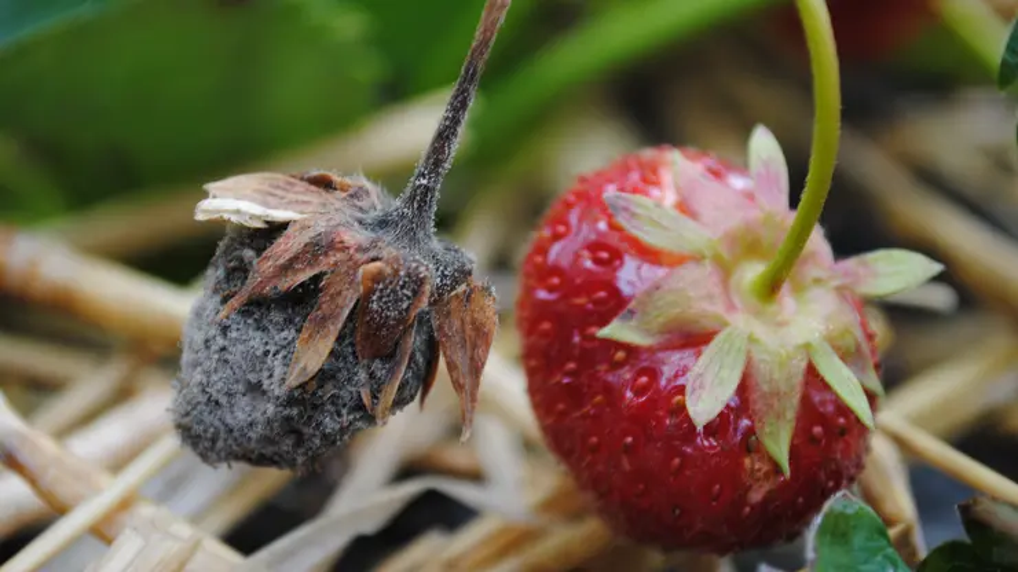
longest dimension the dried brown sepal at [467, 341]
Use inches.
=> ~0.5 in
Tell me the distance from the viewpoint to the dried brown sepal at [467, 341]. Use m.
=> ~0.125 m
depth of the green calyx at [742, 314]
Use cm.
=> ~13.1 cm
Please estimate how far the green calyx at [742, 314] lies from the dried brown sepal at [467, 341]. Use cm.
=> ~2.2 cm
